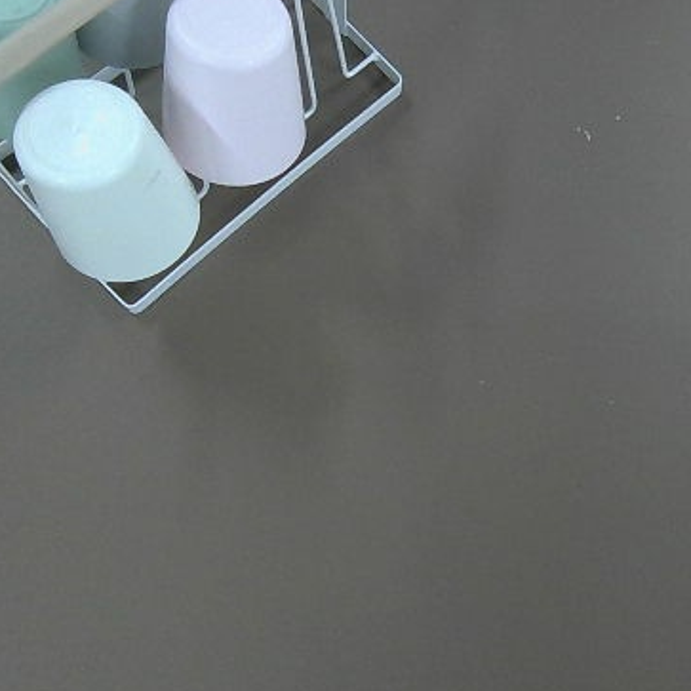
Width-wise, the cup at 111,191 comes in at 0.066 m.
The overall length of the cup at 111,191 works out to 0.101 m.
